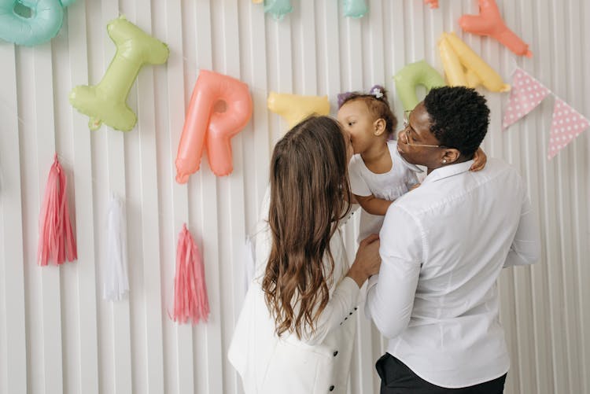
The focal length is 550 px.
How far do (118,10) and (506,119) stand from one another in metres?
1.66

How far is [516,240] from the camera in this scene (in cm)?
159

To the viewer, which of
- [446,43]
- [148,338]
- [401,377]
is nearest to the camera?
[401,377]

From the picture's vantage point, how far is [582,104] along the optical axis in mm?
2648

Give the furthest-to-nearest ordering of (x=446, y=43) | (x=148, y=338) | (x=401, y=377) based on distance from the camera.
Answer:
(x=446, y=43) → (x=148, y=338) → (x=401, y=377)

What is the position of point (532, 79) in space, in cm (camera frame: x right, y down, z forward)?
(104, -52, 241)

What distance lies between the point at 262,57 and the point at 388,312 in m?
1.06

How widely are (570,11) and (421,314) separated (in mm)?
1932

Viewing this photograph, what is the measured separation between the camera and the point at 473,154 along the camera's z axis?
1.38 metres

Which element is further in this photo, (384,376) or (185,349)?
(185,349)

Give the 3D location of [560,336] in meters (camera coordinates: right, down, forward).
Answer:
(1.26, 0.66, 2.61)

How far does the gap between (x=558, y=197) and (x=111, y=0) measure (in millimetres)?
2116

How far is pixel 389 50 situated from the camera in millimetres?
2232

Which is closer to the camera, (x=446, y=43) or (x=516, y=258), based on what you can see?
(x=516, y=258)

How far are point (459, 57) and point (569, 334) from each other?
4.69 feet

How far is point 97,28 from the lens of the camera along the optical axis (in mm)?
1758

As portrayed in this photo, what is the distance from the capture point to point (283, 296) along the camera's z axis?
4.49ft

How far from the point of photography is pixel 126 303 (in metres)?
1.80

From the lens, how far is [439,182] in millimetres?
1360

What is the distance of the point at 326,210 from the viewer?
1.38 metres

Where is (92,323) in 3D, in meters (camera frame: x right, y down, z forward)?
(-0.65, 0.40, 1.75)

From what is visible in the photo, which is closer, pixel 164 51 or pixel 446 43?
pixel 164 51

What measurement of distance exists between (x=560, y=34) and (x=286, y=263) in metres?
1.99
